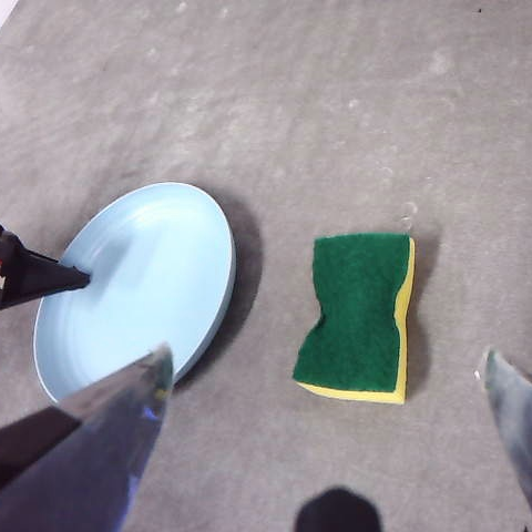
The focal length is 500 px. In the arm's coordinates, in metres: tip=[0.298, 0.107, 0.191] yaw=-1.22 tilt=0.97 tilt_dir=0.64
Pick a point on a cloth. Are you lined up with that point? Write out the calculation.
Cloth: pixel (357, 314)
Going straight down, the gripper lands at: (452, 468)
Error right in the picture ≈ -0.040 m
Error up in the picture ≈ 0.084 m
Picture right, in the arm's axes = (cos(yaw), sin(yaw)) = (cos(-1.22), sin(-1.22)) = (0.344, -0.939)
Picture up, in the arm's axes = (-sin(yaw), cos(yaw)) = (0.939, 0.344)
Move = error right · picture right + error up · picture up = -0.040 · (0.344, -0.939) + 0.084 · (0.939, 0.344) = (0.065, 0.066) m
Target = tip + move = (0.298, 0.107) + (0.065, 0.066) = (0.363, 0.173) m
Length of the move = √(0.065² + 0.066²) = 0.093 m
Lined up (within 0.02 m)? 0.093 ≥ 0.02, so no
